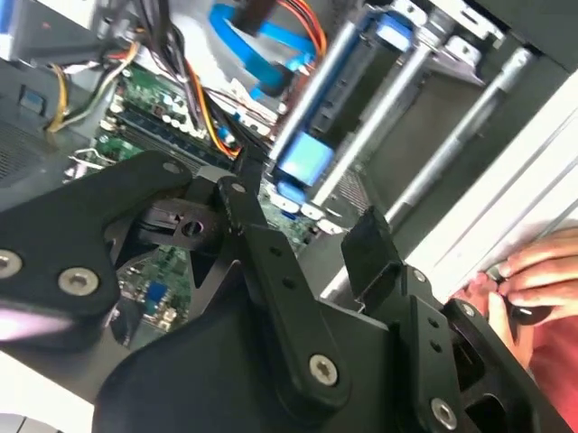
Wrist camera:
Which is the closer of the two, the point at column 145, row 47 or the point at column 64, row 250? Reply in plain English. The nearer to the camera, of the point at column 145, row 47 and the point at column 64, row 250, is the point at column 64, row 250.
What is the distance between the point at column 145, row 47 and the point at column 92, row 330, measured point to point? Reply in plain English. The Euclidean distance from the point at column 145, row 47 to the point at column 92, row 330 measures 12.8 in.
Determine the distance from the point at column 541, row 228 to the point at column 316, row 188. Reply in plain English. In the real scene, the point at column 541, row 228 and the point at column 316, row 188 are separated by 13.1 in, point to point.
What's the as-the-crow-flies distance from the point at column 64, row 250 to the point at column 534, row 322? Reply in plain English. The point at column 64, row 250 and the point at column 534, row 322 sit about 18.9 in from each other.
What's the distance from my viewpoint to the point at column 316, row 188? Reply in plain English. The distance from the camera to the point at column 316, row 188 is 8.9 in.
